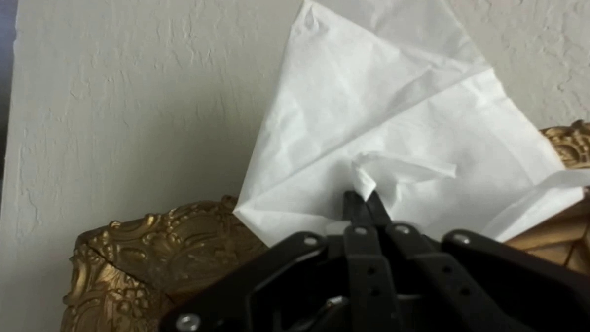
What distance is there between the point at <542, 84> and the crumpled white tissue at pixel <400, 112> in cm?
13.0 cm
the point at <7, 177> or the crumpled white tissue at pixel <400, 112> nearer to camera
The crumpled white tissue at pixel <400, 112>
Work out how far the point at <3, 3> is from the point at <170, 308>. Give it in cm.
151.6 cm
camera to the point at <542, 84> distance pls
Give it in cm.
23.5 cm
